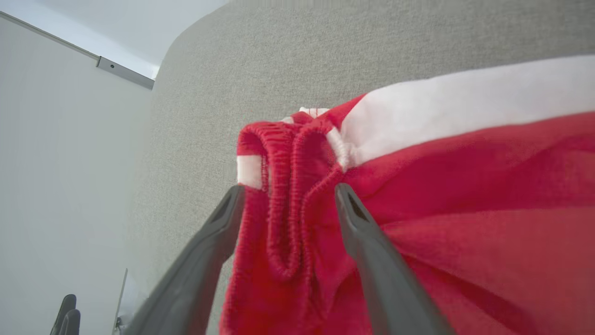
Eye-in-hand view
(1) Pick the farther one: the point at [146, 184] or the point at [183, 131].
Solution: the point at [146, 184]
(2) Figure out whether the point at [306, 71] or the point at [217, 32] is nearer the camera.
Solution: the point at [306, 71]
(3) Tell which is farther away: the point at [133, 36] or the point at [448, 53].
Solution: the point at [133, 36]
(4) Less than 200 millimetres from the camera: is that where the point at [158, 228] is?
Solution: no
